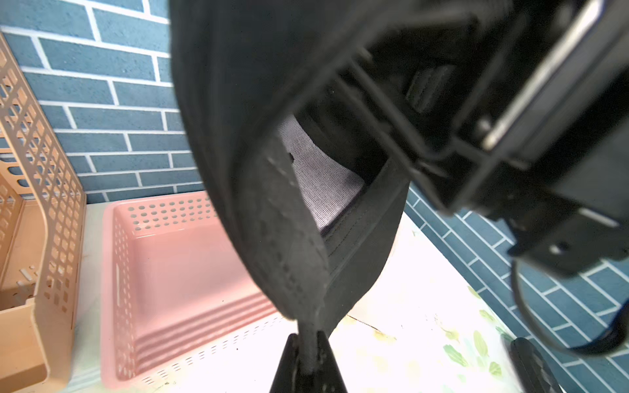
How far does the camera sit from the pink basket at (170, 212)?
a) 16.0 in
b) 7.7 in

a

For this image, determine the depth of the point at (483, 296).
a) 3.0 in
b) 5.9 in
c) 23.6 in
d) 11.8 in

c

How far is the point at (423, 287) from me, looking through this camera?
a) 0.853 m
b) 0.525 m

b

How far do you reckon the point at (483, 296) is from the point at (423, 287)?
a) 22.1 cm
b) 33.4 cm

a

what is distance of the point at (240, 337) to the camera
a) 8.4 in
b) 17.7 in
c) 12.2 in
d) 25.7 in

c

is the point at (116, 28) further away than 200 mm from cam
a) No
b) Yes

b

